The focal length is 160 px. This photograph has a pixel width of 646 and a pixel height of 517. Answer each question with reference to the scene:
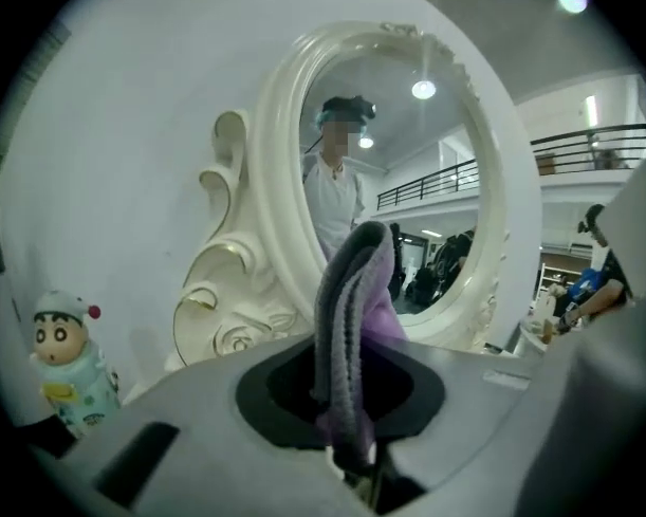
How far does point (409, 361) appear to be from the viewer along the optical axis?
0.197 feet

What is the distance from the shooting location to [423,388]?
0.043 m

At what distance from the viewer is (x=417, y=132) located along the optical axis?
11.510 feet

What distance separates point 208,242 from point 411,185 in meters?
5.925

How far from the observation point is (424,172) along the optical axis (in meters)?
4.127

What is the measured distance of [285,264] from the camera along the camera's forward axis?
0.507 ft

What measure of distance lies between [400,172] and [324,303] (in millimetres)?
6607

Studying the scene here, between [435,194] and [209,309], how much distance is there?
531.4cm

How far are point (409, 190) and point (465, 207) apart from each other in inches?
89.91

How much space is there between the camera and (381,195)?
19.723 feet

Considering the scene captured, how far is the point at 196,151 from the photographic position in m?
0.118

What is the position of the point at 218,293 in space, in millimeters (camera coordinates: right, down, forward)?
(-105, 35, 144)

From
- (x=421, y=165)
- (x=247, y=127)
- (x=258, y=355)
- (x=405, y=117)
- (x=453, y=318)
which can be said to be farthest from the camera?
(x=421, y=165)

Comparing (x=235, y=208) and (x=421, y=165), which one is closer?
(x=235, y=208)

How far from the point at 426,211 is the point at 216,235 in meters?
4.879

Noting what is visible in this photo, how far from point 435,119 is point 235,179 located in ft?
17.649

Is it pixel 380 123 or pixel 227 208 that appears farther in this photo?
pixel 380 123

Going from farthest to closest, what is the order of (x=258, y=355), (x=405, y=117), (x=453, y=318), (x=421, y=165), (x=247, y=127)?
1. (x=421, y=165)
2. (x=405, y=117)
3. (x=453, y=318)
4. (x=247, y=127)
5. (x=258, y=355)

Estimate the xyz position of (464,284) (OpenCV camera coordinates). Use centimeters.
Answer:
(30.7, 6.0, 27.6)

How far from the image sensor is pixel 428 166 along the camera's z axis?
3.963 metres

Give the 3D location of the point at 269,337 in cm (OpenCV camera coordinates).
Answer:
(-5.8, 8.5, 15.8)

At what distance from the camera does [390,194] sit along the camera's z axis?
218.05 inches
